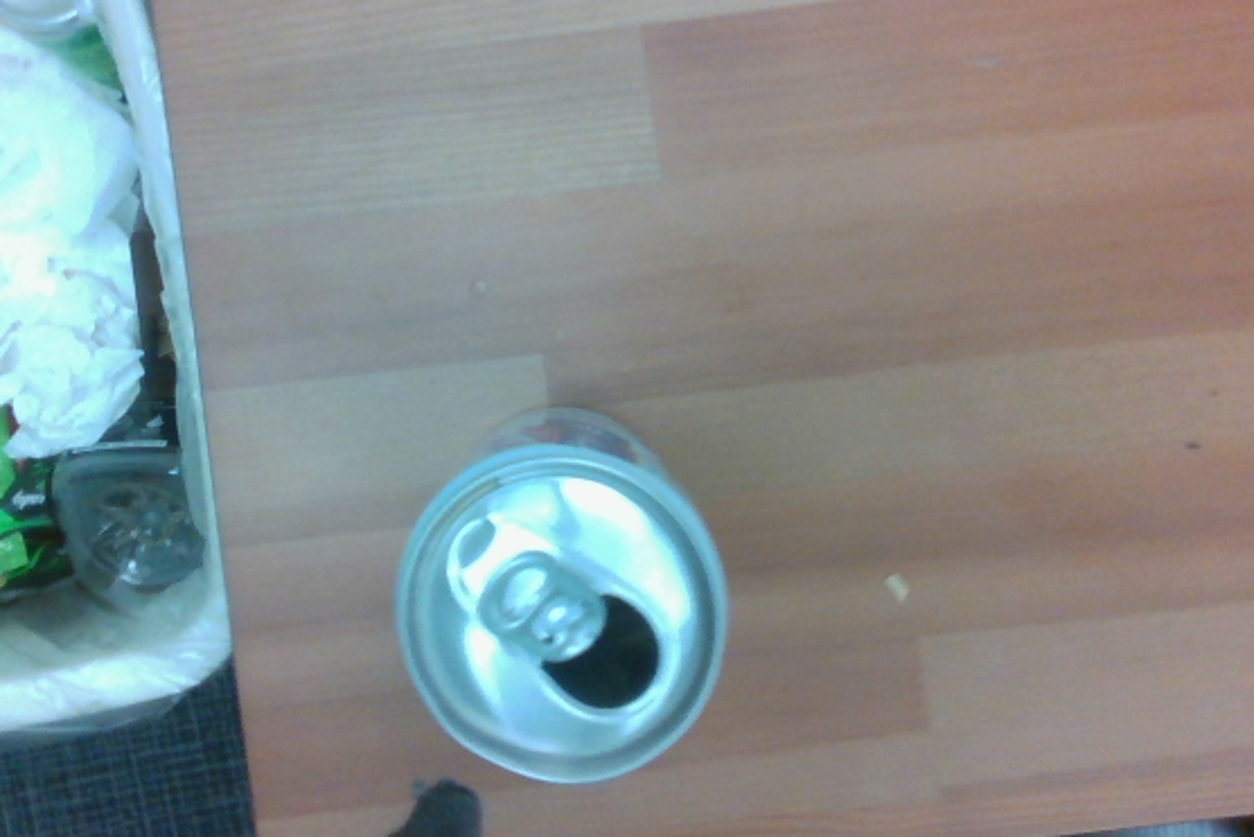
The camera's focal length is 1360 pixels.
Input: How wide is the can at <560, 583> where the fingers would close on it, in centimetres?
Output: 5.7 centimetres
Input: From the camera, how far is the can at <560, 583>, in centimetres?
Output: 23.0 centimetres
